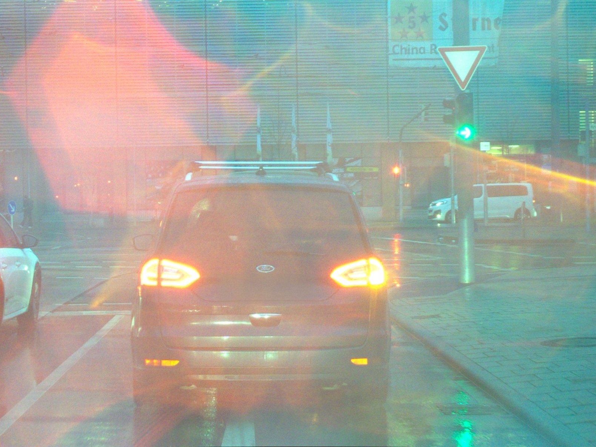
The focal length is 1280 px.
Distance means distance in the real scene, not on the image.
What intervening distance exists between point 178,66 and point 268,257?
224ft

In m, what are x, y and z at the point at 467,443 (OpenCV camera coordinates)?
(1.08, 1.39, 8.12)

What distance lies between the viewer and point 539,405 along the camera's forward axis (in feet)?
30.5

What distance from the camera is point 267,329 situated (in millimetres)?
8172

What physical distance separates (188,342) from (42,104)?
69599mm

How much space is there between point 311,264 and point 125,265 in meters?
1.21

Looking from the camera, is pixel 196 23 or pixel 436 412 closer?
pixel 436 412

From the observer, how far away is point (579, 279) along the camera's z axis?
21.2 metres

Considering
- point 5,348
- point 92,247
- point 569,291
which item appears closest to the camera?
point 92,247

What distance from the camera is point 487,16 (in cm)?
7543

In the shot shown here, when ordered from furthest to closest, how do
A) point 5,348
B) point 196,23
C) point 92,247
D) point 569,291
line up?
point 196,23
point 569,291
point 5,348
point 92,247

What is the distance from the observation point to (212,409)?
8176 mm

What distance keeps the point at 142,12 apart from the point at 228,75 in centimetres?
635

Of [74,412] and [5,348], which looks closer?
[74,412]

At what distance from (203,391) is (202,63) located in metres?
68.6

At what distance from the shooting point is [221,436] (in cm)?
817

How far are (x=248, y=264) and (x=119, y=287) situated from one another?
836 mm

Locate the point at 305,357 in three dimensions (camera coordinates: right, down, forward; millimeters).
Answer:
(48, 859, 8256)

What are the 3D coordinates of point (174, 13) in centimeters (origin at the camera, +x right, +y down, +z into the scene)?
(-734, -1241, 7575)

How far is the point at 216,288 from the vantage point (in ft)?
27.1

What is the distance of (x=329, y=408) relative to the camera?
821 centimetres

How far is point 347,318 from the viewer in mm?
8262

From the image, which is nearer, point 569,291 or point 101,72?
point 569,291
